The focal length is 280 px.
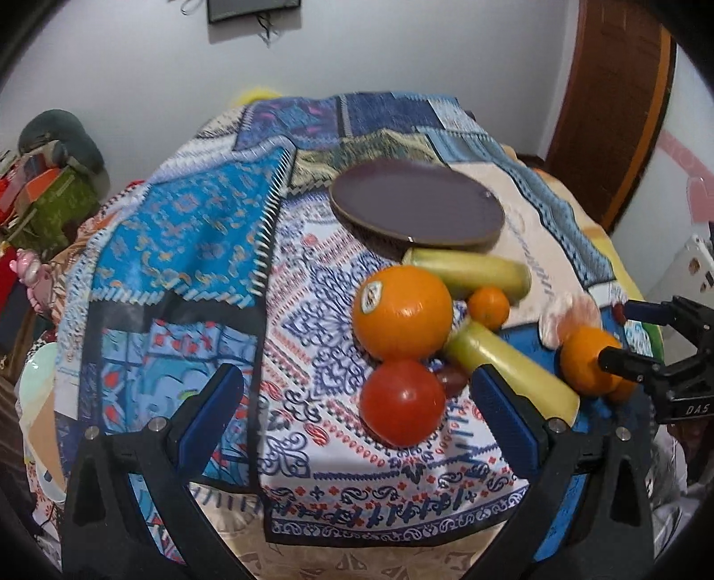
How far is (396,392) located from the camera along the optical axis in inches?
5.10

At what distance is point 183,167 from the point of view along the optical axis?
36.0cm

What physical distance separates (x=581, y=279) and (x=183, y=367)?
1.306ft

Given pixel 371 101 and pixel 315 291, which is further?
pixel 371 101

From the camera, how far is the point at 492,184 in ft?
1.122

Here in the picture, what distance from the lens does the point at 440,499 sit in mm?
114

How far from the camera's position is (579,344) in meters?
0.153

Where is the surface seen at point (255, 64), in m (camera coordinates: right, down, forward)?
(-0.460, -0.995, 0.855)

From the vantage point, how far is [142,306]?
190mm

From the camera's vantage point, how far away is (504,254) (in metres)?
0.252

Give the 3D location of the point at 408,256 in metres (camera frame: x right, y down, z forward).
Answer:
(0.039, -0.024, 0.211)

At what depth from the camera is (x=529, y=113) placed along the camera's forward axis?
1410 mm

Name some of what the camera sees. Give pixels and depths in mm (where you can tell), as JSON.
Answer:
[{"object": "wooden door", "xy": [619, 98]}, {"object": "red tomato", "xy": [401, 401], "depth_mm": 127}, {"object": "empty purple plate", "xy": [417, 209], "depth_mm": 286}, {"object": "small mandarin", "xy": [488, 306], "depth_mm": 183}]

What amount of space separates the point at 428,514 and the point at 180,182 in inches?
18.10

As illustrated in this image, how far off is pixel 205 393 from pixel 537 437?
0.350ft

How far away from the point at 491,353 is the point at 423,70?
5.022ft

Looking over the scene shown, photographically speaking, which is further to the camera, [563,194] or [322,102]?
[322,102]

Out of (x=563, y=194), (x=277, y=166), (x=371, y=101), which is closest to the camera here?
(x=277, y=166)
